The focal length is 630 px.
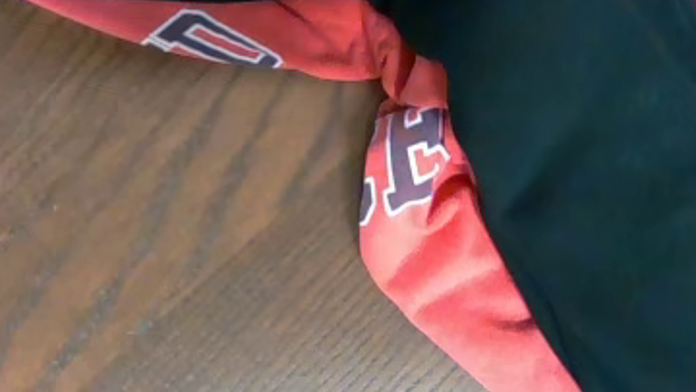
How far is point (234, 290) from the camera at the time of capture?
0.816ft

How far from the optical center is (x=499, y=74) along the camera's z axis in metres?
0.22

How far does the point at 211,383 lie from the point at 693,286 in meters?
0.19

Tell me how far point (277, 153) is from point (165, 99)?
49 mm

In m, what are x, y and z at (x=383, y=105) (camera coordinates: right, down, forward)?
(0.014, -0.035, 0.249)

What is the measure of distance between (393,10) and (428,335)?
123 mm

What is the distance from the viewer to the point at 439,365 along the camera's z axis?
9.75 inches

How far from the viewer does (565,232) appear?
0.747 ft

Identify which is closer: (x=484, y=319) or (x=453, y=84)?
(x=453, y=84)

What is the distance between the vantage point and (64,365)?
244 millimetres

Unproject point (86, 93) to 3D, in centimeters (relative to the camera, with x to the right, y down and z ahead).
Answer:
(-10.4, -4.0, 25.4)

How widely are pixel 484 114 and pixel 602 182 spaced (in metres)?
0.05

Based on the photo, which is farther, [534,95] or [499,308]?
[499,308]

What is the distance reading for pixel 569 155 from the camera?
0.23 m

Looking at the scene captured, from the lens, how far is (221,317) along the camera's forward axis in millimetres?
248

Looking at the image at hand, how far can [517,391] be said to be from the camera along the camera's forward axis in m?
0.24

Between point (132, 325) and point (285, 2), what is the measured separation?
5.45 inches

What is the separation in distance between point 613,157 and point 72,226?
209 millimetres

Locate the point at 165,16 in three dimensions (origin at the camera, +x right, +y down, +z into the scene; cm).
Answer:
(-6.9, -6.7, 24.3)

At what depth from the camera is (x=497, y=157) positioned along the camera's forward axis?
0.22 metres

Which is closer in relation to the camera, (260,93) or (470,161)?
(470,161)
